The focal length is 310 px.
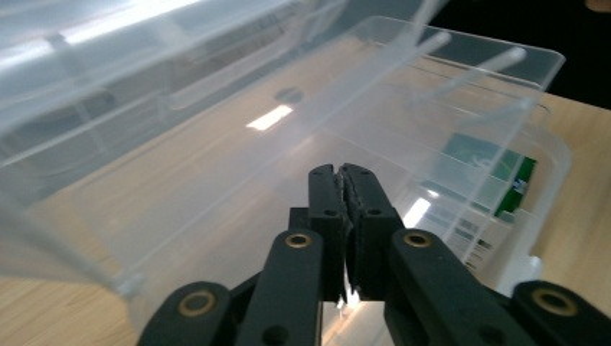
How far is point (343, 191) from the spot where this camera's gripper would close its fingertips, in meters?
0.007

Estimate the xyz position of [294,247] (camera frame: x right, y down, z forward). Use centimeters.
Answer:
(-0.3, 1.7, 7.1)

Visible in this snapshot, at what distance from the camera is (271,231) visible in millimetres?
340

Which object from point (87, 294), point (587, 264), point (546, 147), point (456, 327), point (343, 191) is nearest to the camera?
point (456, 327)

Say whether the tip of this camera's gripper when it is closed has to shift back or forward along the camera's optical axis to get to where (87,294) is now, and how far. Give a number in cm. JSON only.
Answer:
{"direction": "forward", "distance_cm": 19.5}

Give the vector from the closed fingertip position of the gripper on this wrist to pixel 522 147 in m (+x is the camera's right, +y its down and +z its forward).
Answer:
(0.181, -0.029, 0.161)

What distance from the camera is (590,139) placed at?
1.303 feet

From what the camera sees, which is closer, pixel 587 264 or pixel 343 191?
pixel 343 191

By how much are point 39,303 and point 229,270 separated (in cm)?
19.0

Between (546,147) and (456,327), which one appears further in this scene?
(546,147)

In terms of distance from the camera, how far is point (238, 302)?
0.066 metres

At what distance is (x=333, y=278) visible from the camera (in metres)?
0.082

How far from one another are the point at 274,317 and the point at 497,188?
253 millimetres

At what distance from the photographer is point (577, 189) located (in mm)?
345

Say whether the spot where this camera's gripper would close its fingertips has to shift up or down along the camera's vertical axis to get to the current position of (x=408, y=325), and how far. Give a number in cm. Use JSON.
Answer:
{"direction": "down", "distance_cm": 2.6}

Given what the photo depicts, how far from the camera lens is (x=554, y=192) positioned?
0.234 m

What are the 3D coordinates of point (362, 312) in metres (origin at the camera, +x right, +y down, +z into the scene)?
(0.049, 0.123, 0.274)

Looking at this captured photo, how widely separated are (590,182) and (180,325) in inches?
17.79

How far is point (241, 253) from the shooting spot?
12.81 inches

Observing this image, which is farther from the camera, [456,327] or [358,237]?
[358,237]

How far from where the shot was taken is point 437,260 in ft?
0.212

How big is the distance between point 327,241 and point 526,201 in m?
0.256

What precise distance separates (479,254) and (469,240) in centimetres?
1.8

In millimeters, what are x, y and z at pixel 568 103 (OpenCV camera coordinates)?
(384, -101, 454)

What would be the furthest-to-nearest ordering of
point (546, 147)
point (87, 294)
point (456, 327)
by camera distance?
point (87, 294), point (546, 147), point (456, 327)

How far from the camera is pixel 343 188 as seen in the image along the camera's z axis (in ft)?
0.356

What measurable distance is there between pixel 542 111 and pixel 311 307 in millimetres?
527
